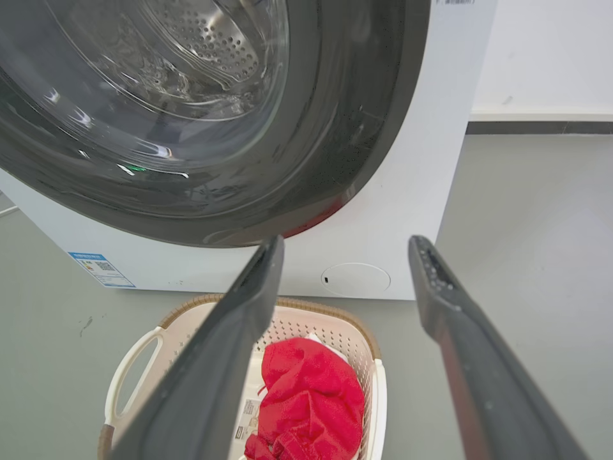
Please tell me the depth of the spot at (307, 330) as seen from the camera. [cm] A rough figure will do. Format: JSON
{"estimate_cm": 48}
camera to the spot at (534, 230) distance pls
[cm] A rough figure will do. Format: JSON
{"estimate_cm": 67}
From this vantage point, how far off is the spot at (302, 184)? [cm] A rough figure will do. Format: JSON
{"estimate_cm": 33}
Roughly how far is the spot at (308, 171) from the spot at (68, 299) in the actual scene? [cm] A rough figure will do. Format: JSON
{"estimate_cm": 70}
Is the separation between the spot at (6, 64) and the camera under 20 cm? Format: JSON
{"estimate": false}
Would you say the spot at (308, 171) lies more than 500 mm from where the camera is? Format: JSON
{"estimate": false}
